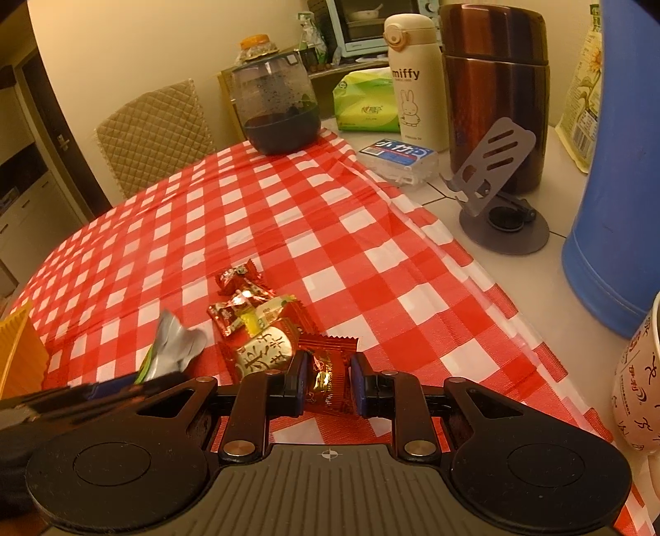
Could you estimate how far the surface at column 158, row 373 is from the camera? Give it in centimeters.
18 cm
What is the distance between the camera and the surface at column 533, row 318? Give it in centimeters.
18 cm
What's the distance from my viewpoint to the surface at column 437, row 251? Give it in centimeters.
24 cm
